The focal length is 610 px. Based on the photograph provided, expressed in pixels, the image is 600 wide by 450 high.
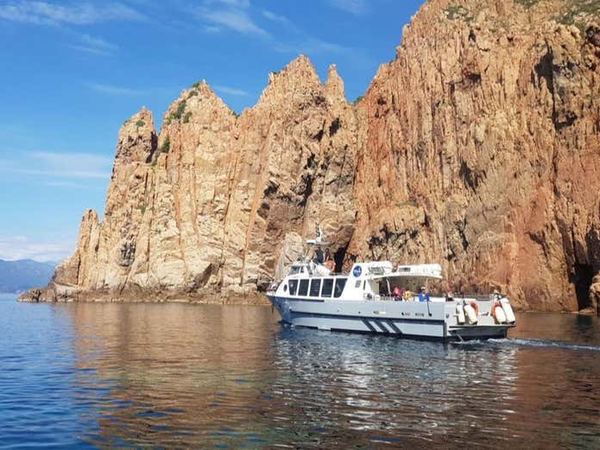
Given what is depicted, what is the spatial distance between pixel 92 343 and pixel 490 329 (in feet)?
83.1

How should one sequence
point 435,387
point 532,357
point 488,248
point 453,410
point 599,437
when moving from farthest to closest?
1. point 488,248
2. point 532,357
3. point 435,387
4. point 453,410
5. point 599,437

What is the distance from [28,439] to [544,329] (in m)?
41.1

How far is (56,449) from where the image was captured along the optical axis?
49.4ft

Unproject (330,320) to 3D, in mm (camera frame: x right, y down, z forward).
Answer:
(2305, 7324, 46242)

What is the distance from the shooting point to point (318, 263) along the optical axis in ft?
176

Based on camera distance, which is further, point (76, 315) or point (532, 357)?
point (76, 315)

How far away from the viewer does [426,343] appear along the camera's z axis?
38.9m

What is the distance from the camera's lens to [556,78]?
253 ft

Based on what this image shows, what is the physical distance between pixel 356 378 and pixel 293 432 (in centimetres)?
914

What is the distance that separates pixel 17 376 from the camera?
26043 mm

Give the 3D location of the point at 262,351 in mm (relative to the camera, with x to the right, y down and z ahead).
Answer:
(-2147, 7287, 34950)

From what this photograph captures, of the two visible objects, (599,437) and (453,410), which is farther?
(453,410)

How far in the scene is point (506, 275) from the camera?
7675 centimetres

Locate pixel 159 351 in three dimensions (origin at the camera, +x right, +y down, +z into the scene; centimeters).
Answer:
(-792, 714, 3396)

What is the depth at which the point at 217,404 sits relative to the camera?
65.2 feet

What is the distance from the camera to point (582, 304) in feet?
239

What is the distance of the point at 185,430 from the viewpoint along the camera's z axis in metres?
16.6

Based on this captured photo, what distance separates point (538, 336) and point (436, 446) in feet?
97.0

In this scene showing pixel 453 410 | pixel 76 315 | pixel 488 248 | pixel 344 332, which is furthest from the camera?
pixel 488 248

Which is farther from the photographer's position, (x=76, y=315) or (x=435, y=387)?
(x=76, y=315)

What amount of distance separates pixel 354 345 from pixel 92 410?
21.0m

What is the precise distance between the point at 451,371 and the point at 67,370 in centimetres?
1735
